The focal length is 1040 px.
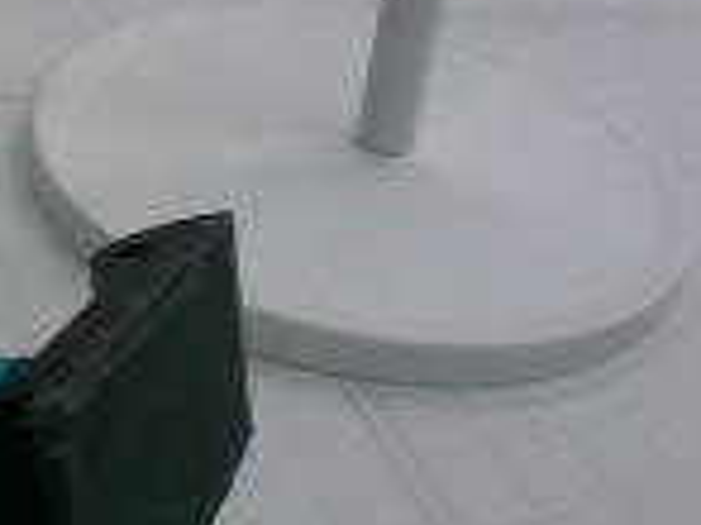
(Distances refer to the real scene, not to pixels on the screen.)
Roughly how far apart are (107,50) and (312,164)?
9.0cm

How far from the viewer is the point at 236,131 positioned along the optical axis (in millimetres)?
329

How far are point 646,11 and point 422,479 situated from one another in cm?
37.8

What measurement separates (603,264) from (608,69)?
0.596 feet

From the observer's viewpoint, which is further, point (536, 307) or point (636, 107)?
point (636, 107)

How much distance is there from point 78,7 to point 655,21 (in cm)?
28.8

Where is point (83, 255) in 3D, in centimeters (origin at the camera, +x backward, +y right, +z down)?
(-28.1, -6.7, -0.2)

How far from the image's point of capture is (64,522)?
2.73 inches

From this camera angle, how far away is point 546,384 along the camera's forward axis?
0.269 metres

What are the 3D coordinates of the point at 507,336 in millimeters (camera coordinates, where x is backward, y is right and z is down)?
(-264, 41, 19)

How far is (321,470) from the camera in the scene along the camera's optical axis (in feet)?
0.765

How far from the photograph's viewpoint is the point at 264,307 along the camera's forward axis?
0.847ft

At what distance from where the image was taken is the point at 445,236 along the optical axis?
0.299 metres

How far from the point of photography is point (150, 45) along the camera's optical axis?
0.369 meters

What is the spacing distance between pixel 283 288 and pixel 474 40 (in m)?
0.227

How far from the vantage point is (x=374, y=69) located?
1.053ft

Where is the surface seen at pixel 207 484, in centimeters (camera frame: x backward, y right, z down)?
(-9.4, -1.2, 1.9)

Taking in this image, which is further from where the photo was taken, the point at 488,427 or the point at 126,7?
the point at 126,7

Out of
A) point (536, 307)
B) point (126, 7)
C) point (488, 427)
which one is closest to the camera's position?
point (488, 427)

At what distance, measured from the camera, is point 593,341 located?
0.274 meters

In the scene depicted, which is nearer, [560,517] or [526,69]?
[560,517]

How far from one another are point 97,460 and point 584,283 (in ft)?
0.765

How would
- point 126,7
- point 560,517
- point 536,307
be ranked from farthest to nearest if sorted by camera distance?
1. point 126,7
2. point 536,307
3. point 560,517
